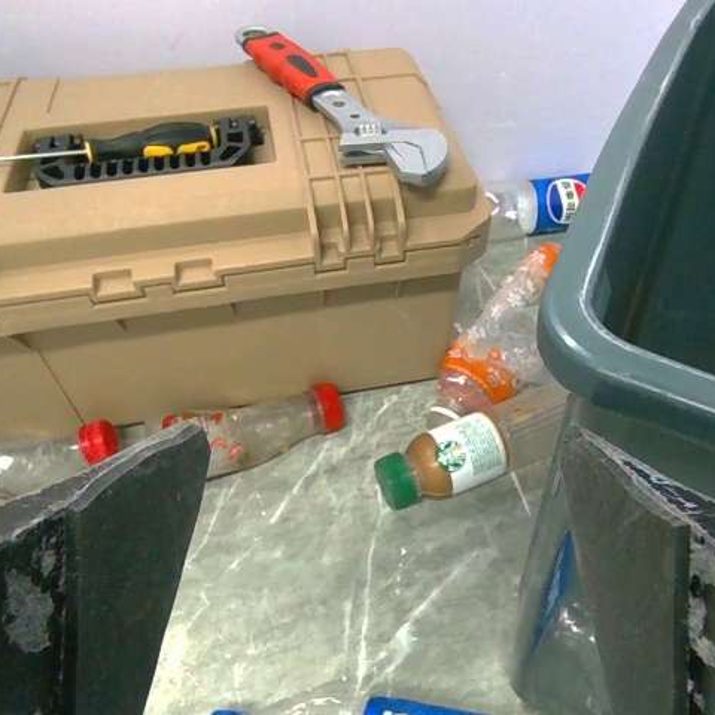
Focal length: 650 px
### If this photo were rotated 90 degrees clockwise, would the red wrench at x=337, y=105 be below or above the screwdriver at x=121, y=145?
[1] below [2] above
1

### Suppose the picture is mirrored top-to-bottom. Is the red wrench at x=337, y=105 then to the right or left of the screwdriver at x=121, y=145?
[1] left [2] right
2

